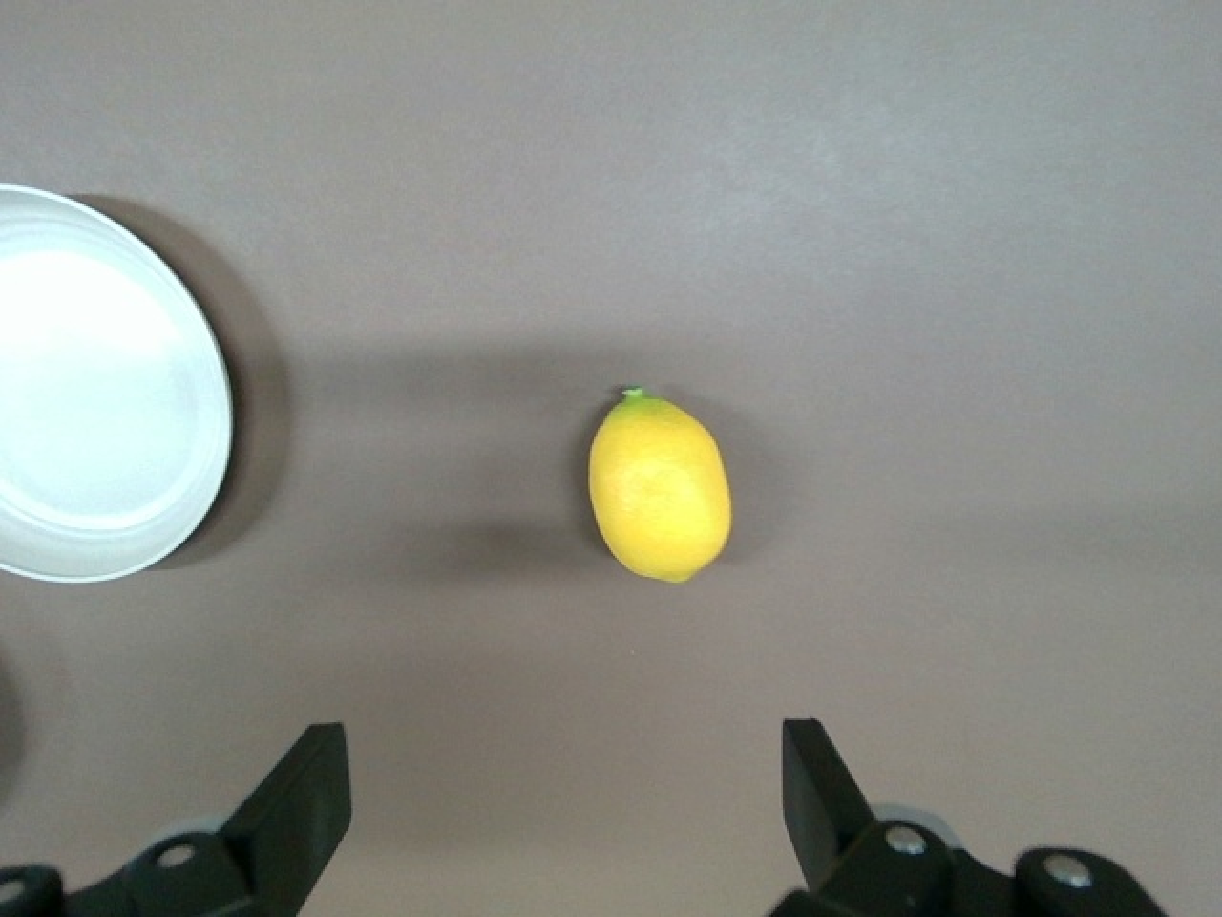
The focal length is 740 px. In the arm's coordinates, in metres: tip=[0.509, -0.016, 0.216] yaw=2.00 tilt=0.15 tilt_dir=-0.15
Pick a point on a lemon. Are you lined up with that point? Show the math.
Lemon: at (659, 488)
Where the gripper would land: (618, 506)
Error right in the image: about 0.018 m
Error up in the image: about 0.010 m
Image right, in the arm's axes = (cos(yaw), sin(yaw)) = (cos(2.00), sin(2.00)) = (-0.416, 0.909)
Image up, in the arm's axes = (-sin(yaw), cos(yaw)) = (-0.909, -0.416)
Move = error right * image right + error up * image up = 0.018 * (-0.416, 0.909) + 0.010 * (-0.909, -0.416) = (-0.017, 0.012) m
Target = tip + move = (0.509, -0.016) + (-0.017, 0.012) = (0.492, -0.004) m
Length of the move = sqrt((-0.017)^2 + 0.012^2) = 0.021 m
Lined up (within 0.02 m)? 0.021 >= 0.02, so no
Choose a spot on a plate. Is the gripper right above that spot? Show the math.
Plate: at (117, 405)
Where the gripper would land: (618, 506)
Error right in the image: about -0.262 m
Error up in the image: about 0.038 m
Image right, in the arm's axes = (cos(yaw), sin(yaw)) = (cos(2.00), sin(2.00)) = (-0.416, 0.909)
Image up, in the arm's axes = (-sin(yaw), cos(yaw)) = (-0.909, -0.416)
Move = error right * image right + error up * image up = -0.262 * (-0.416, 0.909) + 0.038 * (-0.909, -0.416) = (0.074, -0.254) m
Target = tip + move = (0.509, -0.016) + (0.074, -0.254) = (0.583, -0.270) m
Length of the move = sqrt(0.074^2 + (-0.254)^2) = 0.265 m
Lined up (within 0.02 m)? 0.265 >= 0.02, so no
